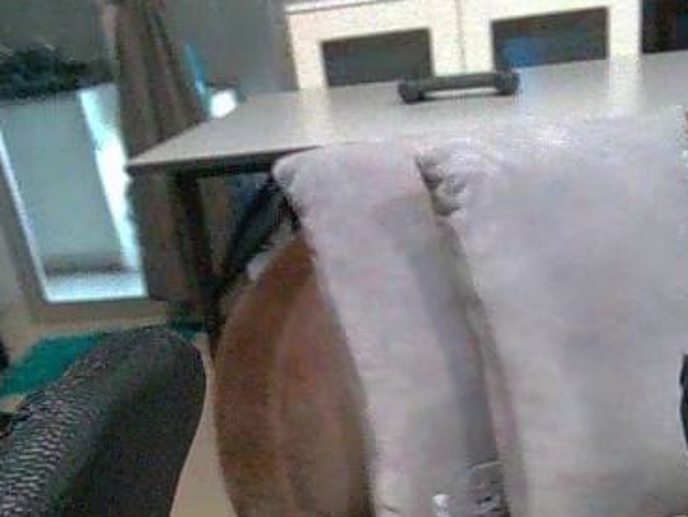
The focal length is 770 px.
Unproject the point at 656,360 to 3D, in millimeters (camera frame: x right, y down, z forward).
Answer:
(245, 80, 584)

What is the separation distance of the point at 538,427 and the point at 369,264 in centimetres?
20.0

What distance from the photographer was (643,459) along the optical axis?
22.63 inches

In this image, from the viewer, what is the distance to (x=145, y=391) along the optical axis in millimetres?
79

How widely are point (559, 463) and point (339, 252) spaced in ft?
0.839

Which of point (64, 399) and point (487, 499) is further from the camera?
point (487, 499)

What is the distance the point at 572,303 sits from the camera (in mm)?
582

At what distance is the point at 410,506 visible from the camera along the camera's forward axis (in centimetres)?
67.7

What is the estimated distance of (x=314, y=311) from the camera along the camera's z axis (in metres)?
0.761

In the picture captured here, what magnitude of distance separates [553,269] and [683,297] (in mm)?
114

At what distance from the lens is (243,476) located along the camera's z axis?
74.9 centimetres

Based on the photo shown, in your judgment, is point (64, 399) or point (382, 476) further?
point (382, 476)

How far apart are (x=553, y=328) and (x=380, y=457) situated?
0.691ft

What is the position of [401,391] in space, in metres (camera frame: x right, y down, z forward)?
(0.051, 0.119, 0.673)

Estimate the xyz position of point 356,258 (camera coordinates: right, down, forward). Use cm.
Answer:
(1.1, 0.1, 67.4)

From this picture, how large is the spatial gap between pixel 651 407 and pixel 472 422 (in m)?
0.158

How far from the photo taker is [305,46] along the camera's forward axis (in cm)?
165.9

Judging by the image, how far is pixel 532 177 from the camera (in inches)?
23.52

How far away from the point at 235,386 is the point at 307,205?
0.204 metres

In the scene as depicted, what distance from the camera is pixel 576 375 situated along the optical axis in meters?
0.579
